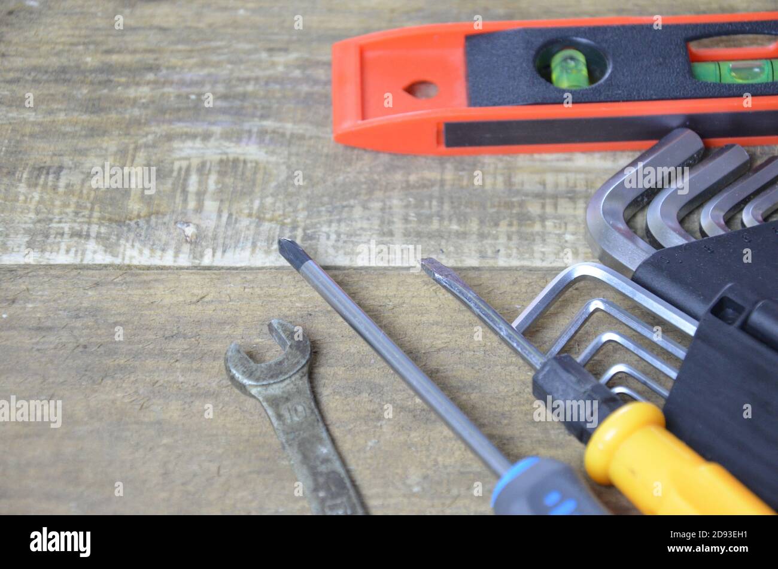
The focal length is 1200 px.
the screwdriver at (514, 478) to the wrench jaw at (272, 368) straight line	8 cm.
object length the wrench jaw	2 cm.
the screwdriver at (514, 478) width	3 cm.
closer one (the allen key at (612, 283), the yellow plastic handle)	The yellow plastic handle.
